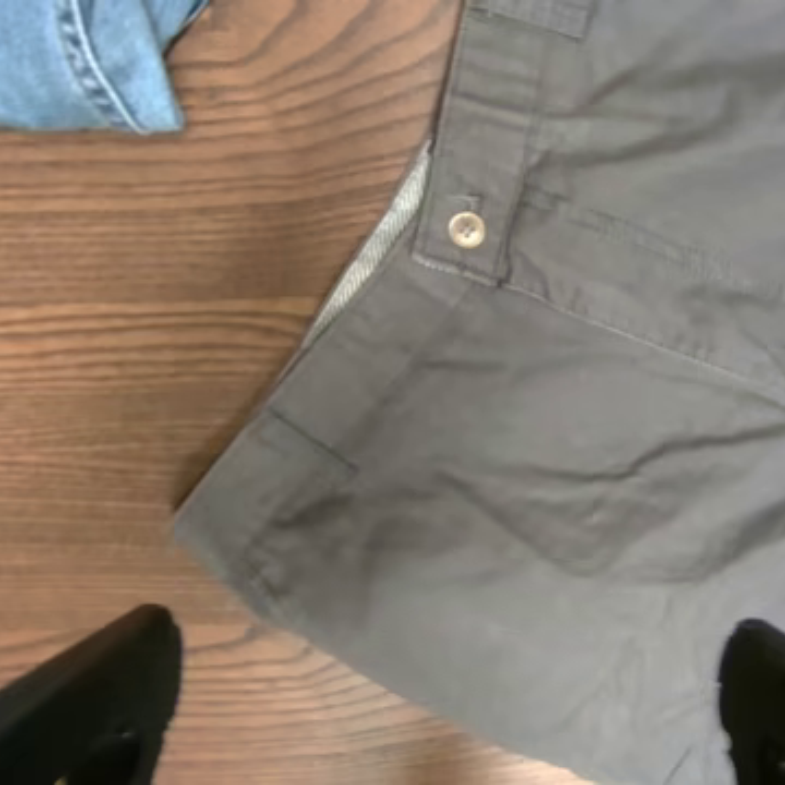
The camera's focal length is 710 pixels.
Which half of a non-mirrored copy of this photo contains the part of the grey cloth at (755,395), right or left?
right
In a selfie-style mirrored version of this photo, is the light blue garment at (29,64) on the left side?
no
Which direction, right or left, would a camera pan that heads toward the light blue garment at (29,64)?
left
